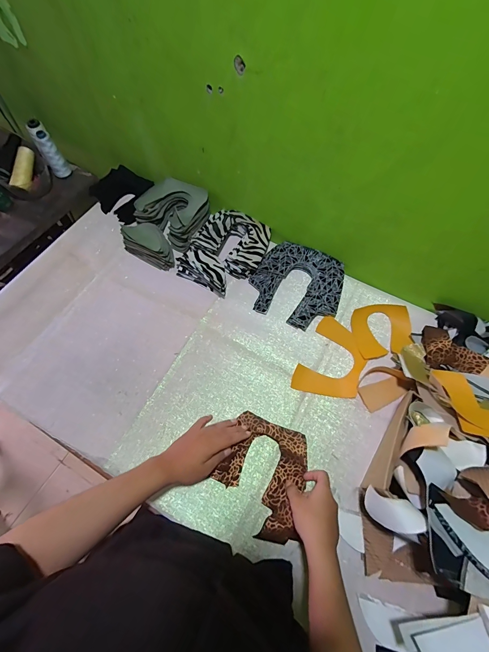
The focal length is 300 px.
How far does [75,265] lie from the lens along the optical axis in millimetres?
712

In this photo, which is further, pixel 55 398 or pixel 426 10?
pixel 55 398

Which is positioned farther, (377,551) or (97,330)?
(97,330)

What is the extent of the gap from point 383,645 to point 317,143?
0.76 meters

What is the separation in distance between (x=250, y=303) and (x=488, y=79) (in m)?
0.48

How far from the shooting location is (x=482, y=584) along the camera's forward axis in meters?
0.36

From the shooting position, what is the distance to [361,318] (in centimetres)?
65.3

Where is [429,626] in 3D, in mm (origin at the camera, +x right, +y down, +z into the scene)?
(228, 371, 373)

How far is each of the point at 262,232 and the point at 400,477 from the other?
0.55 metres

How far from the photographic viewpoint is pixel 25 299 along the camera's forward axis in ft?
2.20

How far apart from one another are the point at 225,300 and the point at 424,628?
587mm

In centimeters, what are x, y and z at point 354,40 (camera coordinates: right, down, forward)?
(13.9, -36.0, 38.1)

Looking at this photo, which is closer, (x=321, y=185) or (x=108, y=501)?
(x=108, y=501)

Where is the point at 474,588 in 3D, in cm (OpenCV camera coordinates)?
(27.1, 31.0, 35.6)

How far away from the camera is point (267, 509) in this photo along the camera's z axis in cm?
50.5

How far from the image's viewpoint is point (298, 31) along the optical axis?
0.40 metres

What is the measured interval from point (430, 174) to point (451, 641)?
60.6 centimetres

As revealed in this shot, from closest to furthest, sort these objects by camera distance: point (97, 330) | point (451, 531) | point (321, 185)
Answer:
point (451, 531) < point (321, 185) < point (97, 330)

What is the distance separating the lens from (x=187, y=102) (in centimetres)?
56.9

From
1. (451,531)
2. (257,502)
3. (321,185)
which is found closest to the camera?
(451,531)

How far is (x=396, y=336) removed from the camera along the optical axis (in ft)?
2.06

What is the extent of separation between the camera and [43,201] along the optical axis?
0.82 meters

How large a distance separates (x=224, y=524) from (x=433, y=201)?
2.008 ft
